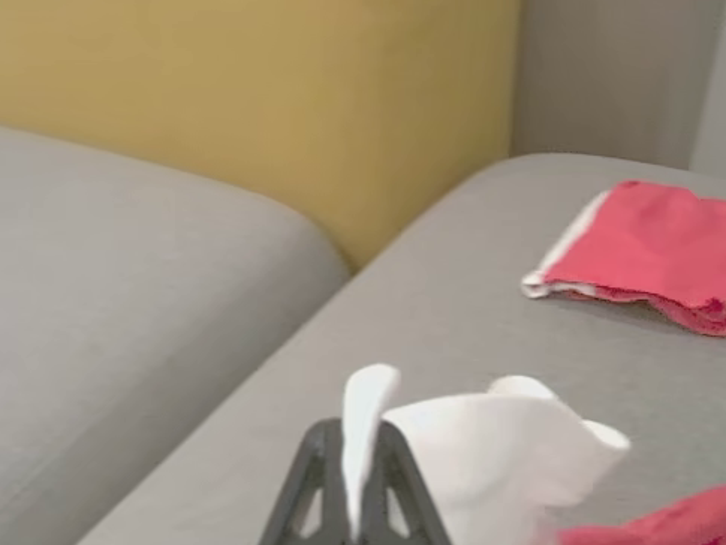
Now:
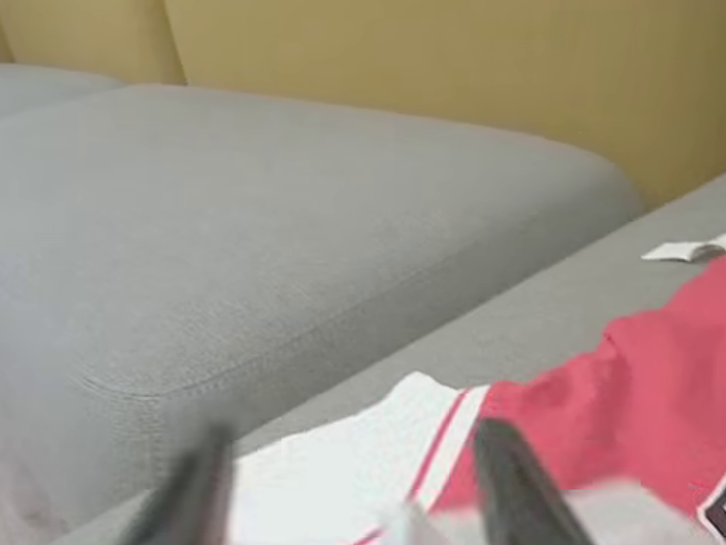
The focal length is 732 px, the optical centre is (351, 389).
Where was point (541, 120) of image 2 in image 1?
[235, 163]
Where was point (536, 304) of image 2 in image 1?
[229, 466]
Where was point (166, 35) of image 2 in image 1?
out of view
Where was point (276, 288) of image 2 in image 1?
out of view
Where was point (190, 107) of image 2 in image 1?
out of view
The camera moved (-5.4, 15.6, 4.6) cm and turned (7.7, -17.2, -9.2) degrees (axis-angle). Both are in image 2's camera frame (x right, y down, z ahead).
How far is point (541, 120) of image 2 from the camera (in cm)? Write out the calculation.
Same point in image 1: (235, 163)
Lens distortion: small
Without the rotation = (235, 163) rotated by (-7.7, 17.2, 9.2) degrees = (485, 269)
Disparity in y = 269 - 120 = 149 px
Pixels from centre = 269 - 389 = -120 px
Depth = (focal length · move down - pixels from centre · move ahead) / disparity = (732 · 15.6 - (-120) · 4.6) / 149 = (11419.2 - (-552)) / 149 = 11971.2 / 149 = 80.3 cm
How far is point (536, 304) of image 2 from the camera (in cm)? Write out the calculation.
Same point in image 1: (229, 466)
Lens distortion: small
Without the rotation = (229, 466) rotated by (-7.7, 17.2, 9.2) degrees = (431, 564)
Disparity in y = 564 - 304 = 260 px
Pixels from centre = 564 - 389 = 175 px
Depth = (focal length · move down - pixels from centre · move ahead) / disparity = (732 · 15.6 - 175 · 4.6) / 260 = (11419.2 - 805) / 260 = 10614.2 / 260 = 40.8 cm
